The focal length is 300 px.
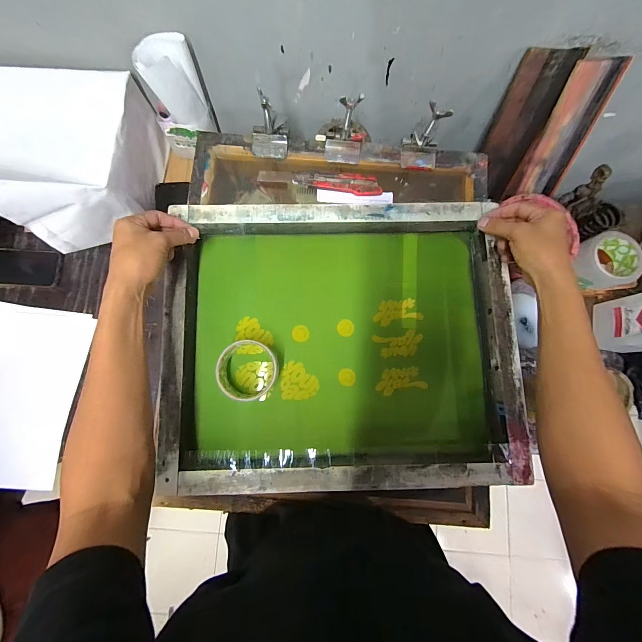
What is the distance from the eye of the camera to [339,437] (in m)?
0.45

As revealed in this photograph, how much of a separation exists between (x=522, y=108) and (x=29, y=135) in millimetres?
900

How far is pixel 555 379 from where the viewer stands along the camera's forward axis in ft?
1.17

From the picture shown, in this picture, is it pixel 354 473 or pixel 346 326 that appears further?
pixel 346 326

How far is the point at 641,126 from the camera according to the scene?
1.974 ft

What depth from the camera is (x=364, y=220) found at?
46.3 centimetres

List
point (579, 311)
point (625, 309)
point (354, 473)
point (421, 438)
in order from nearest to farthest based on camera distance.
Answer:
1. point (579, 311)
2. point (354, 473)
3. point (421, 438)
4. point (625, 309)

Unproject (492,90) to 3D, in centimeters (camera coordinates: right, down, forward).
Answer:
(30.0, -40.6, 53.7)

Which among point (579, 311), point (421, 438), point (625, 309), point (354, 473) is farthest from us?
point (625, 309)

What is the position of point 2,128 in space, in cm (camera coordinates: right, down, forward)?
(-59.0, -35.8, 53.1)

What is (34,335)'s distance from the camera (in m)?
0.65

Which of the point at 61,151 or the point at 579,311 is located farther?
the point at 61,151

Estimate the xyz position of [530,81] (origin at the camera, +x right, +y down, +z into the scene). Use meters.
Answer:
(0.325, -0.373, 0.478)

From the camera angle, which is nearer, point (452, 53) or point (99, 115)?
point (452, 53)

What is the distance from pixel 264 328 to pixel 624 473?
1.417 feet

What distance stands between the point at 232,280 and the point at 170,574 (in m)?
1.41

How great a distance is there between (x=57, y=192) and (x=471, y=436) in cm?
73.1

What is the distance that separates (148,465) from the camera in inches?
12.76

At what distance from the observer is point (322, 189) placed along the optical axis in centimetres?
50.3

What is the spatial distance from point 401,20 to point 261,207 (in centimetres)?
33.7

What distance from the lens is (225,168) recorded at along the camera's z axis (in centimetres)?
56.3

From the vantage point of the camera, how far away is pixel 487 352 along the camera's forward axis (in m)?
0.47

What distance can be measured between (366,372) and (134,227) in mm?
372
